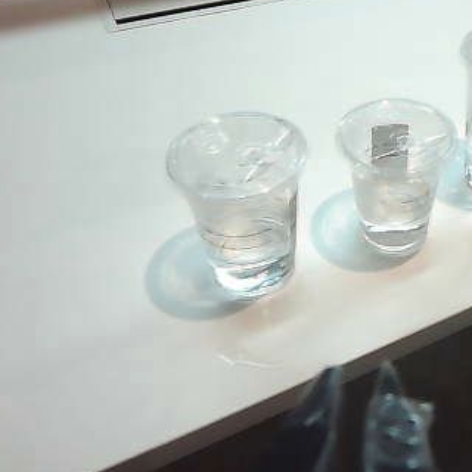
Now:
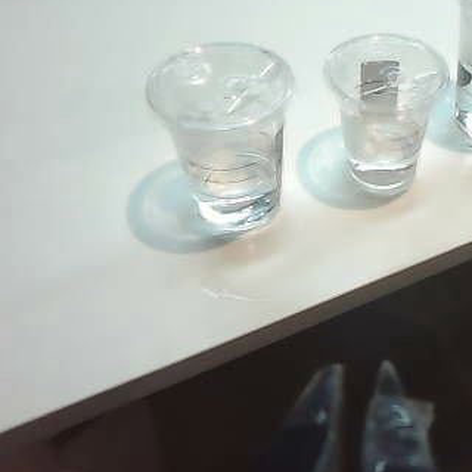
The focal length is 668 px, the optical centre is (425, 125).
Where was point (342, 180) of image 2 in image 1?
[355, 242]
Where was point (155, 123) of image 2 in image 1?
[173, 190]
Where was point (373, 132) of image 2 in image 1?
[385, 194]
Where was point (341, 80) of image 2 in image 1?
[352, 145]
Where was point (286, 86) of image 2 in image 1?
[300, 153]
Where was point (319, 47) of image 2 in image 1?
[331, 111]
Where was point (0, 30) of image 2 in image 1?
[25, 103]
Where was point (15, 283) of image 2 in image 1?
[36, 354]
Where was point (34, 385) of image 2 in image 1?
[54, 457]
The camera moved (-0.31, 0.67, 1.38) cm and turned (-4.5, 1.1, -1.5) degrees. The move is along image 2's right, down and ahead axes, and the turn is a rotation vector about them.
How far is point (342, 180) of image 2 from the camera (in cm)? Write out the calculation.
Same point in image 1: (355, 242)
Lens distortion: small
With the camera's turn undone = (355, 242) rotated by (4.5, -1.1, 1.5) degrees = (340, 187)
Disparity in y = 187 - 180 = 7 px, too small to triangulate
Depth by eye ≈ 56.5 cm
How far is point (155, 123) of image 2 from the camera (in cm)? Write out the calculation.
Same point in image 1: (173, 190)
Lens distortion: small
With the camera's turn undone = (173, 190) rotated by (4.5, -1.1, 1.5) degrees = (158, 131)
Disparity in y = 131 - 123 = 8 px, too small to triangulate
Depth by eye ≈ 59.9 cm
